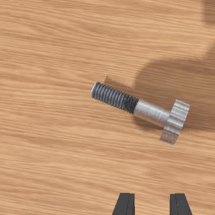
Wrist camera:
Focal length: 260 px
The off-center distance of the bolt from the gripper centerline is 0.5 centimeters left.
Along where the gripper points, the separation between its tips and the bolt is 10.8 centimeters.
